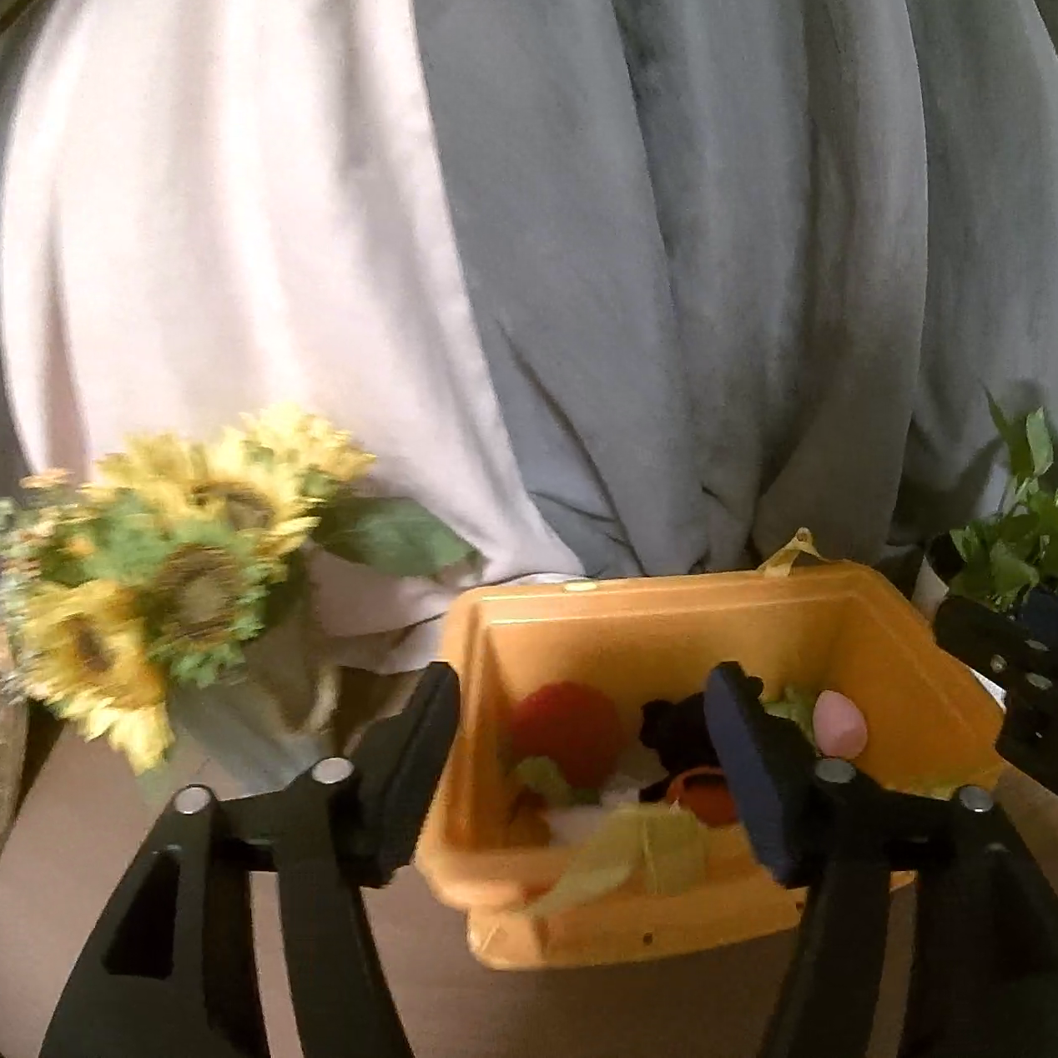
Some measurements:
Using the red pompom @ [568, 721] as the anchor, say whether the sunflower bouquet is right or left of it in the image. Left
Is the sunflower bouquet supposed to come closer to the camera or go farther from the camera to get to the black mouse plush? Farther
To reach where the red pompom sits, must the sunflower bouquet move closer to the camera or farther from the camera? Farther
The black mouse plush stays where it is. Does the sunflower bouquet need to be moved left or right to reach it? Right
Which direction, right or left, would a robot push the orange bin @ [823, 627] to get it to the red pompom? Left
